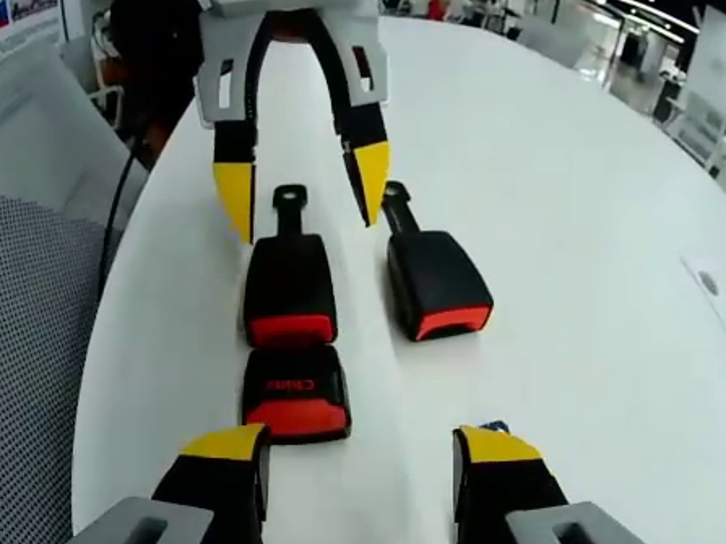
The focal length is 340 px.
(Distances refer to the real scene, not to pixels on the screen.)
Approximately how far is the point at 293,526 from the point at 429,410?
9.4 cm

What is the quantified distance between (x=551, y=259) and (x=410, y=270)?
14.3 centimetres

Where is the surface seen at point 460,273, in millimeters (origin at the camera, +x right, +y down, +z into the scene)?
(58, 1, 200)

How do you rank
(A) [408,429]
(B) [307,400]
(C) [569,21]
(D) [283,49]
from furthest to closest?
(C) [569,21]
(D) [283,49]
(A) [408,429]
(B) [307,400]

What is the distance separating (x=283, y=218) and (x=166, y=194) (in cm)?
12.8

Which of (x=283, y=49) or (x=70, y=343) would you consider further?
(x=283, y=49)

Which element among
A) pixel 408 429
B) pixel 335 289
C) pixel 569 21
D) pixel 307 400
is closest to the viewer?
pixel 307 400

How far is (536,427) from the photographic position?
16.8 cm

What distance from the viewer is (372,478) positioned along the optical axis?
148 millimetres

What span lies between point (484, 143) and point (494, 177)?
0.256ft

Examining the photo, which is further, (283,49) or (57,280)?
(283,49)

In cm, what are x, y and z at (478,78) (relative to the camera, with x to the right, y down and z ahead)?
(24.0, -39.2, 59.6)

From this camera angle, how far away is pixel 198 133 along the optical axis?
14.12 inches

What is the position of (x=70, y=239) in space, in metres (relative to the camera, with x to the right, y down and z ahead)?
(-0.239, -0.025, 0.206)

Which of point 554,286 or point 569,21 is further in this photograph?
point 569,21

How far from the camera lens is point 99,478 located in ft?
0.398

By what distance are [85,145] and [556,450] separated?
1.432 feet

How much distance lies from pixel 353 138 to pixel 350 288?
0.313 ft

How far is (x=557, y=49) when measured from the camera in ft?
3.460

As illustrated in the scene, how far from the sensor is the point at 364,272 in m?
0.235

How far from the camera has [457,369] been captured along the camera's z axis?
192mm

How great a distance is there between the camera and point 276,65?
554 millimetres

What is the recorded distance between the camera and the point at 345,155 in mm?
191
